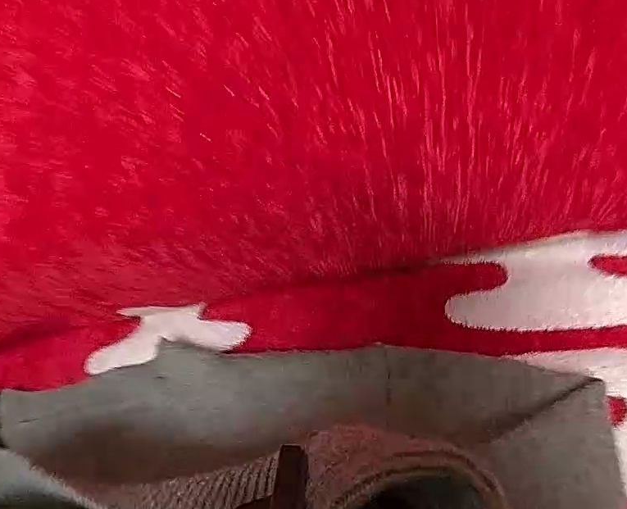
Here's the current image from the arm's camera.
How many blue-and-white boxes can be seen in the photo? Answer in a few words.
None
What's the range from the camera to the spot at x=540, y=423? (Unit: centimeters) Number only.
14.8
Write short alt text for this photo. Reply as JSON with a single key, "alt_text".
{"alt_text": "Close-up of a plush red surface with white patches, above a grey fabric item with ribbed brownish material at the bottom edge"}
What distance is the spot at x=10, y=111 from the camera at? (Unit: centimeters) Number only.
14.8
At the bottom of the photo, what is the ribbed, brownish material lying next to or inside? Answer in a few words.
The grey fabric item
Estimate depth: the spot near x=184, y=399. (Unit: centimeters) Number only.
21.1
